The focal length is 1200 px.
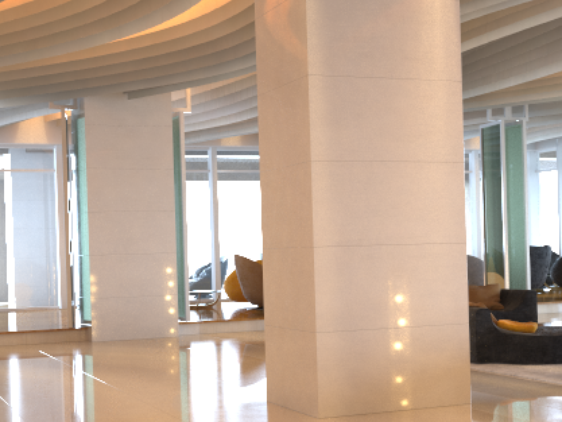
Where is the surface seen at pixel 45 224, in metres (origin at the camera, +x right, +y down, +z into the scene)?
(-4.70, 0.29, 25.33)

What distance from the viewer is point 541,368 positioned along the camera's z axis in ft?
37.0

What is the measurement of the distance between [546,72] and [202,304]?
11.1 meters

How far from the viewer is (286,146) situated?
9307 mm

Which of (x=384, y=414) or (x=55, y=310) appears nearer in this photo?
(x=384, y=414)

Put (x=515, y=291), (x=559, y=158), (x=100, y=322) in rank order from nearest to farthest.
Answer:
(x=515, y=291) → (x=100, y=322) → (x=559, y=158)

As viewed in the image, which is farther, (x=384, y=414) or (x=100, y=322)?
(x=100, y=322)

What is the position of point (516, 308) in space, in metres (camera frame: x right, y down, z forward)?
(3.21, 1.33, 16.11)

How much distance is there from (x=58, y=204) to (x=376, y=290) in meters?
17.1

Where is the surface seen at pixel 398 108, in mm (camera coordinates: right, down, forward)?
(880, -772, 9018)

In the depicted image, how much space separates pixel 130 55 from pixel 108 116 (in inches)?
83.8

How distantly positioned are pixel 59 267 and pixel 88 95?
8.15 meters

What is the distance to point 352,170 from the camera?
889 cm

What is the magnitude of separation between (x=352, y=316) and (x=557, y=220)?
65.4ft

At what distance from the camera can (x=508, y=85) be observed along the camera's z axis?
17003 mm

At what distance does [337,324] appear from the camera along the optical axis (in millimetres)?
8803

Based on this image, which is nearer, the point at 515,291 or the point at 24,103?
the point at 515,291

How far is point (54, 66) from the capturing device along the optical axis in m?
17.2

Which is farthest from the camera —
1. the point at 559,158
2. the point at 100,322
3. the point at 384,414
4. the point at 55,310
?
the point at 559,158

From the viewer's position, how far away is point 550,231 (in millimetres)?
28162

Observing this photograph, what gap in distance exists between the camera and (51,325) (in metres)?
19.0

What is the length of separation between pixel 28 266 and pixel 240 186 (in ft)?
15.4

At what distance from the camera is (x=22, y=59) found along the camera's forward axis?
48.0 ft
